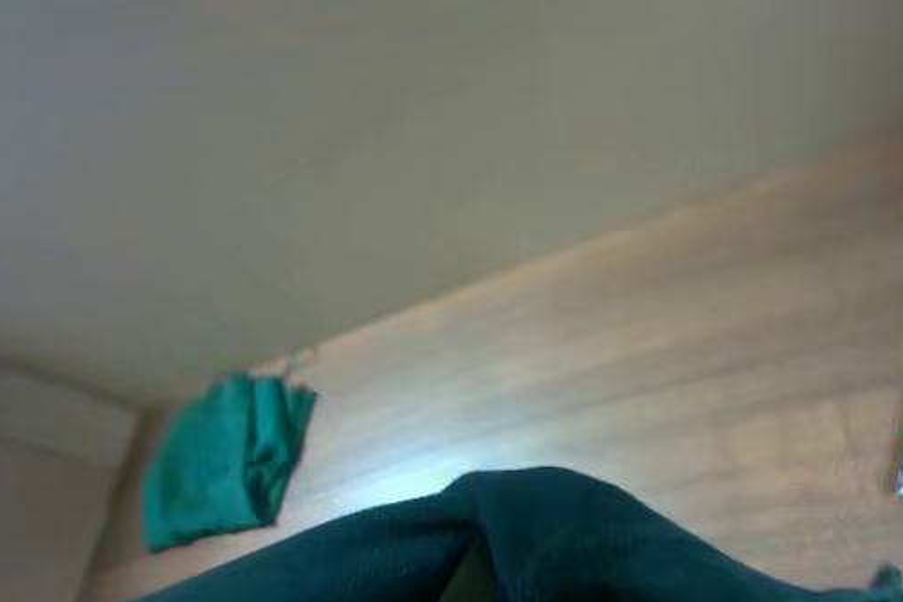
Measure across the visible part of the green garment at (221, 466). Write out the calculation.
Physical size: about 23.7 cm
Edge pixels: (194, 540), (254, 379)
Size in the image = sqrt((254 - 194)^2 + (540 - 379)^2) = 172 px
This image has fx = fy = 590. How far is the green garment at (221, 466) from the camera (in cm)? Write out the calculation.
Depth = focal length * physical size / size in the image = 590 * 23.7 / 172 = 81.3 cm
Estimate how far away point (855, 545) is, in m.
0.467
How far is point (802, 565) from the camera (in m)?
0.477
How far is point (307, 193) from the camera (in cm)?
64.0
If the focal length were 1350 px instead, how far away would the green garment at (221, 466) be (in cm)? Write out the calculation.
Depth = focal length * physical size / size in the image = 1350 * 23.7 / 172 = 186.0 cm
